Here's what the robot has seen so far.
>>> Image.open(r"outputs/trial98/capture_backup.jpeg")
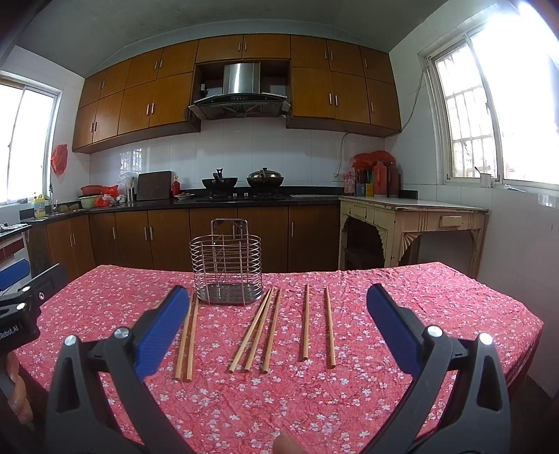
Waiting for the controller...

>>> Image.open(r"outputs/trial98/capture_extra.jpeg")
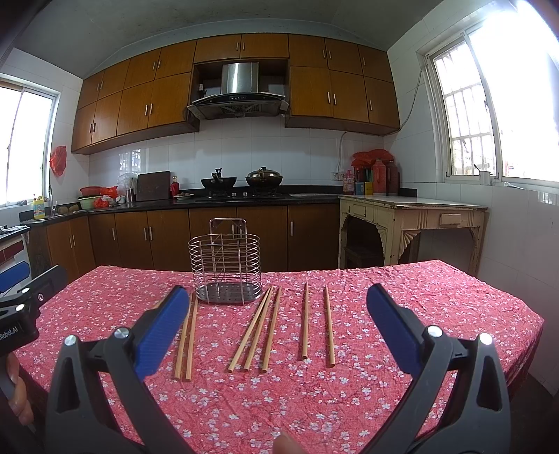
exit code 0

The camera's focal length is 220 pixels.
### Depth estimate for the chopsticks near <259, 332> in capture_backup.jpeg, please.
It's roughly 0.32 meters from the lens.

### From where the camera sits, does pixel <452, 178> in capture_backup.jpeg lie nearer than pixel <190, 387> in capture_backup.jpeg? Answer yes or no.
no

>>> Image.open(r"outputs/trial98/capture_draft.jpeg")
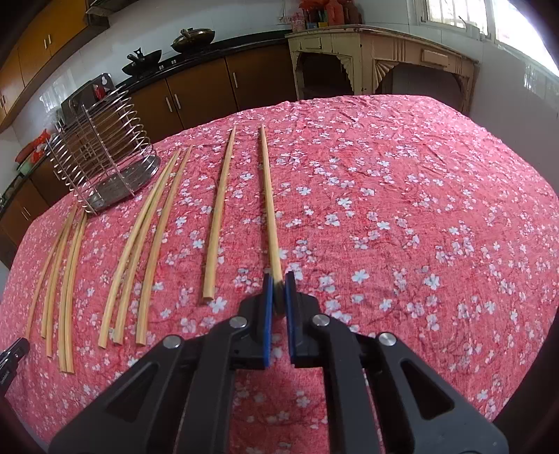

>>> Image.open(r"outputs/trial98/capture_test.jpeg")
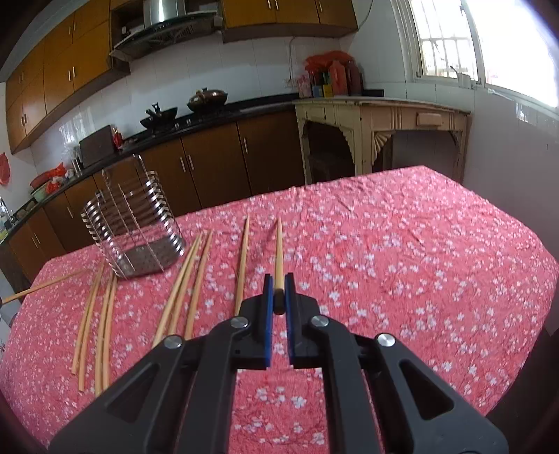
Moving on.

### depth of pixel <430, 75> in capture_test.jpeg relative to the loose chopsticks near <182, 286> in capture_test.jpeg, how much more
It's 0.68 meters deeper.

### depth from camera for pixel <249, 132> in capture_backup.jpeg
About 1.96 meters from the camera.

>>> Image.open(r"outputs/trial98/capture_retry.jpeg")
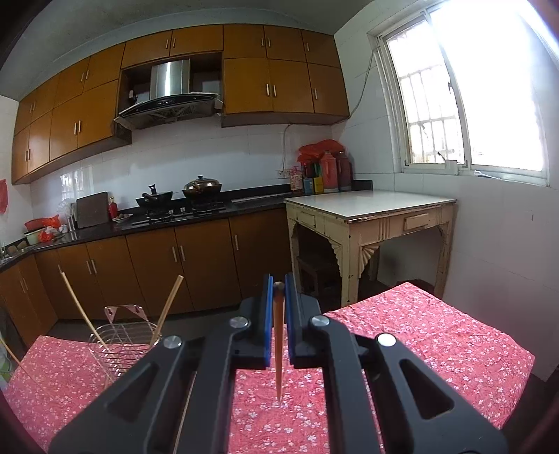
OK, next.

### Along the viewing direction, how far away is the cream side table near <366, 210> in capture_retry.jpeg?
About 0.77 meters from the camera.

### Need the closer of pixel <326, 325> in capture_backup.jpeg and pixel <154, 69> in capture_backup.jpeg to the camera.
Pixel <326, 325> in capture_backup.jpeg, by the look of it.

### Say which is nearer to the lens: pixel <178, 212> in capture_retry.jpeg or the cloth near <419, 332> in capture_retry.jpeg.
The cloth near <419, 332> in capture_retry.jpeg, by the look of it.

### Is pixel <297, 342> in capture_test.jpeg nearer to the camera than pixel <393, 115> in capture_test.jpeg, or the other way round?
Pixel <297, 342> in capture_test.jpeg is closest.

